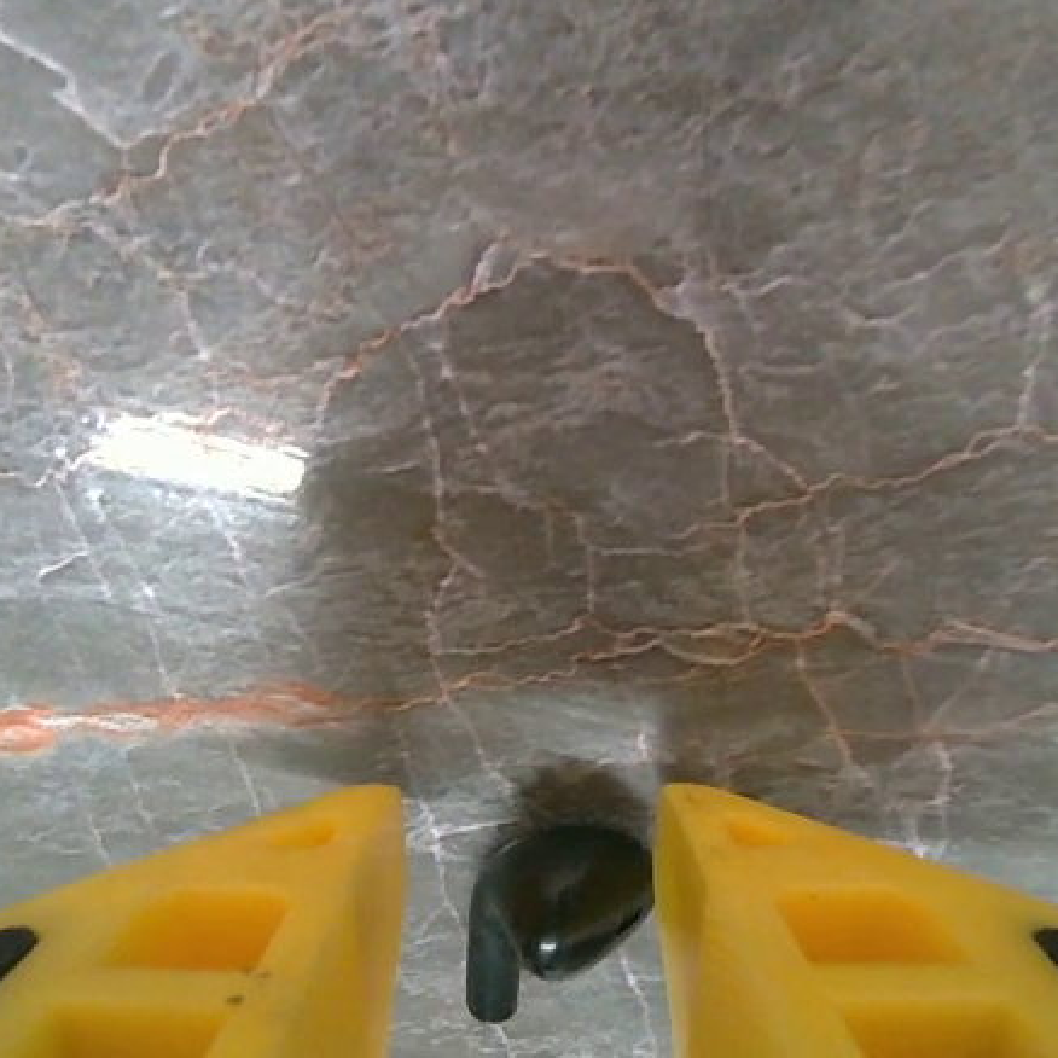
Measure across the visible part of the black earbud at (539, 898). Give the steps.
Real size ≈ 1.4 cm
Endpoints: (505, 843), (583, 969)
Size in the image = sqrt((583 - 505)^2 + (969 - 843)^2) = 148 px
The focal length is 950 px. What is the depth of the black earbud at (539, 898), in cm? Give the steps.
Distance = focal length * real size / size in the image = 950 * 1.4 / 148 = 9.0 cm
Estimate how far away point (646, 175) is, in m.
0.071
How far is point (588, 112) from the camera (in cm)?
6.9
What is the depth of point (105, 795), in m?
0.105
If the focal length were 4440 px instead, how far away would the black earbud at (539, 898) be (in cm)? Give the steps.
Distance = focal length * real size / size in the image = 4440 * 1.4 / 148 = 42.0 cm
